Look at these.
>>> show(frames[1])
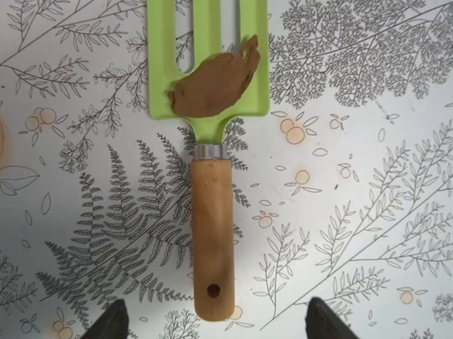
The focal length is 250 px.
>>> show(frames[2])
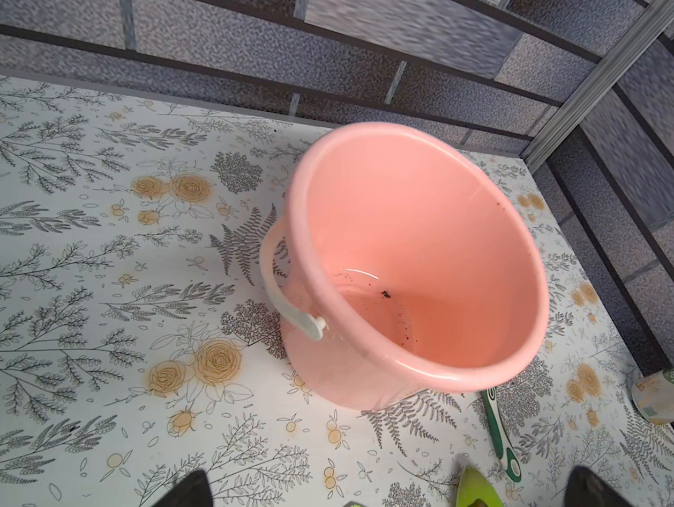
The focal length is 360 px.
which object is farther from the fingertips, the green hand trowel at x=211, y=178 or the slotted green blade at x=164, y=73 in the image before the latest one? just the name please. the slotted green blade
